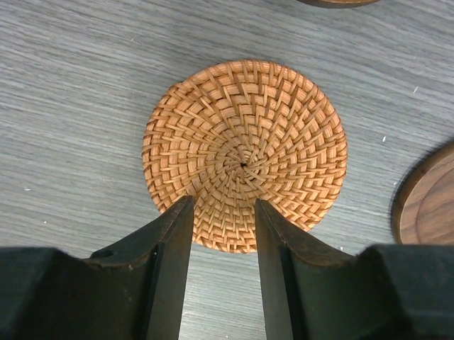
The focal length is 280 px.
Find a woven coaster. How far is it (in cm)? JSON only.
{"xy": [245, 131], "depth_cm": 13.8}
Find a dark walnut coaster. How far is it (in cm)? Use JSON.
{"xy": [423, 212], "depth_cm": 15.4}
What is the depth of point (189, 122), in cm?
13.7
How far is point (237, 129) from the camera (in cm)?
13.9
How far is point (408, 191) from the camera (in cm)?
15.0
